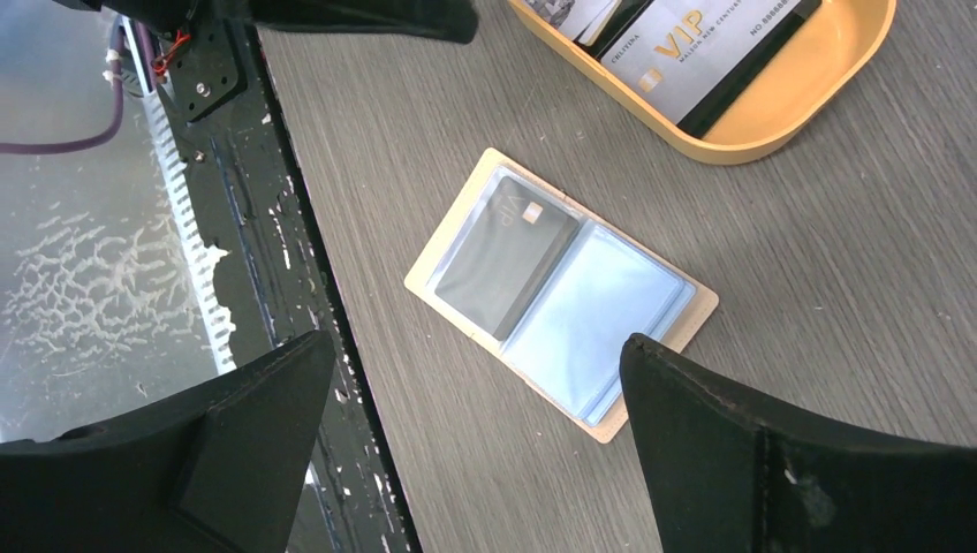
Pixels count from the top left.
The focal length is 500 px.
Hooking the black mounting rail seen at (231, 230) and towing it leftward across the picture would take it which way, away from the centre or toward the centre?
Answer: away from the centre
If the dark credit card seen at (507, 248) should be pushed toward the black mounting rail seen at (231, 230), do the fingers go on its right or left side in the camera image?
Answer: right
